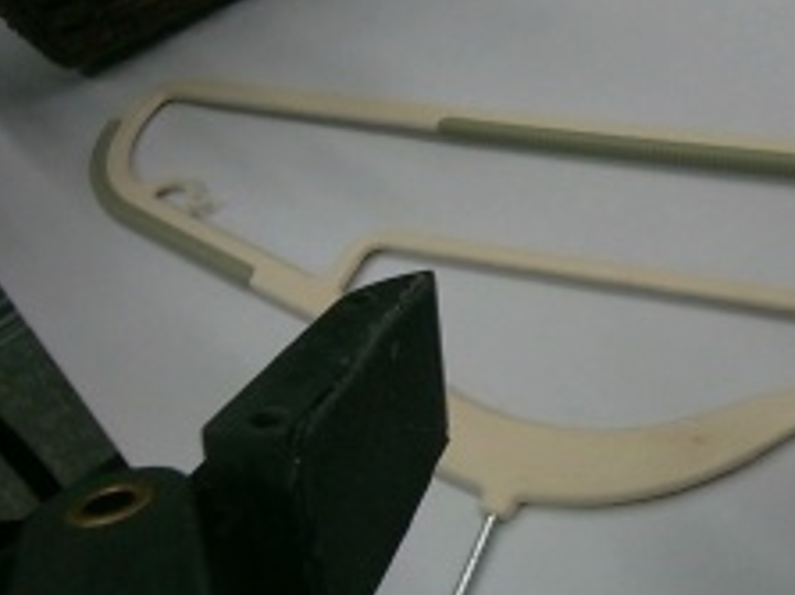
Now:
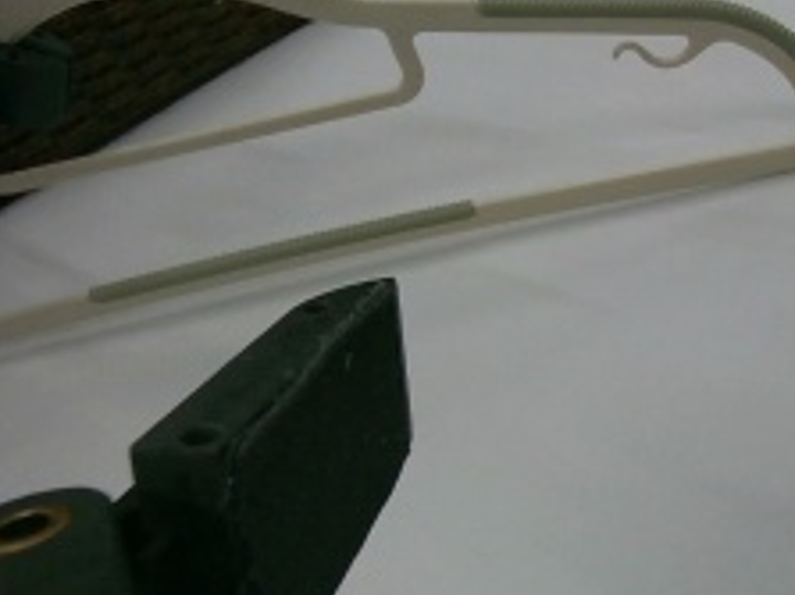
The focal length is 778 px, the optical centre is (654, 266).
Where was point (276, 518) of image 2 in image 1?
on the gripper
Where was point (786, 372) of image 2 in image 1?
out of view
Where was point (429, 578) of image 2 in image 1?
out of view
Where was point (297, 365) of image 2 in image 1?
on the gripper
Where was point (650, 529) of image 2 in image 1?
out of view
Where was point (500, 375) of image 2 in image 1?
out of view
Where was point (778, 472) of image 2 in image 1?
out of view
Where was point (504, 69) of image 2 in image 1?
out of view
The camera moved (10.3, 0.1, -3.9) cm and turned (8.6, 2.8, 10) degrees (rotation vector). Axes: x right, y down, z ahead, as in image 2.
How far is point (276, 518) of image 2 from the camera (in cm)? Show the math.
Same point in image 1: it moves with the camera, so can't triangulate
Estimated depth: about 6.8 cm
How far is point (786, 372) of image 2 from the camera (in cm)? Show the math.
Same point in image 1: out of view, so can't triangulate
Estimated depth: about 21.6 cm
